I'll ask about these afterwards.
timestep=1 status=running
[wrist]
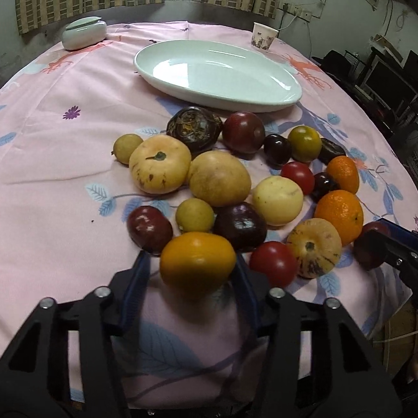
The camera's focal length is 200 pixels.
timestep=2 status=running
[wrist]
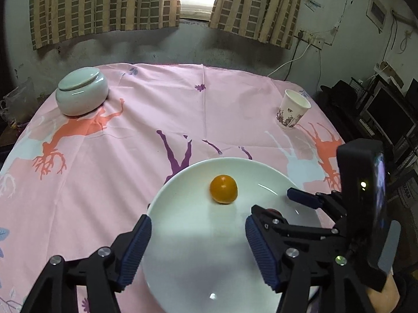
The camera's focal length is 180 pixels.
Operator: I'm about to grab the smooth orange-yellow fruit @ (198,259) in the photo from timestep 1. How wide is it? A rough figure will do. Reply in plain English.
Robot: About 0.04 m across.
